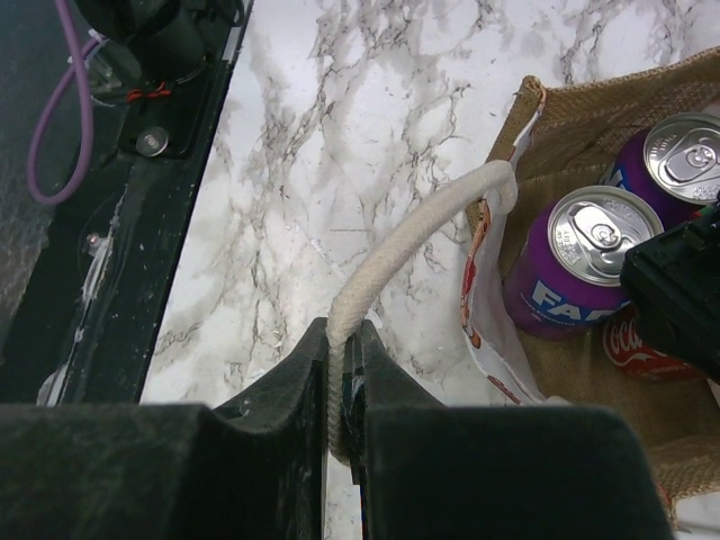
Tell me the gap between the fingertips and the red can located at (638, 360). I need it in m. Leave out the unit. 0.208
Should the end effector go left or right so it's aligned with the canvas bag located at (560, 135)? right
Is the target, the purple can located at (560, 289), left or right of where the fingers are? right
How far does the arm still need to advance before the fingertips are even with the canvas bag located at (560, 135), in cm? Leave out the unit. 14.4
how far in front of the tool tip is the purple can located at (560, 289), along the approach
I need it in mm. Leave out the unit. 53
